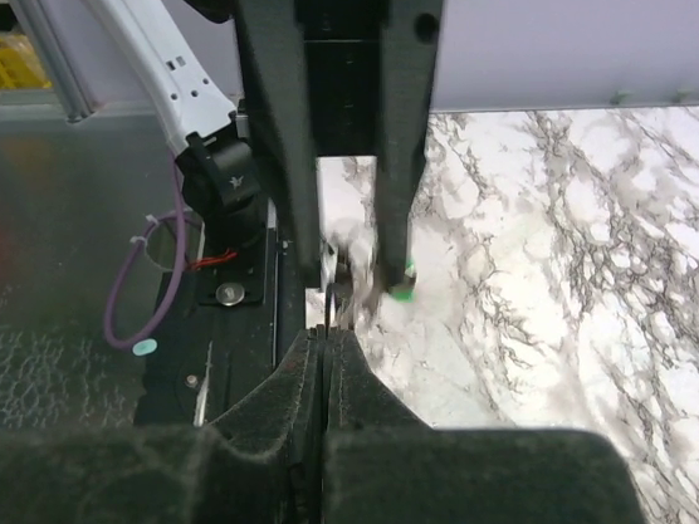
The camera sees the spot at column 626, row 68 at a depth of 765 mm.
In this image, the depth of the spot at column 400, row 313 is roughly 512 mm.
Between the spot at column 588, row 189 and the spot at column 355, row 519, the object deeper in the scene is the spot at column 588, row 189.
The camera's distance to the spot at column 475, row 327 comes out to 501 mm.
Out of the spot at column 170, row 387 and the spot at column 53, row 259, the one further from the camera is the spot at column 53, row 259.
The spot at column 475, row 327 lies at a distance from the spot at column 588, row 189 of about 273 mm.
Measured in 3D, the distance from the spot at column 400, row 313 to the spot at column 626, row 68 is 578 mm.
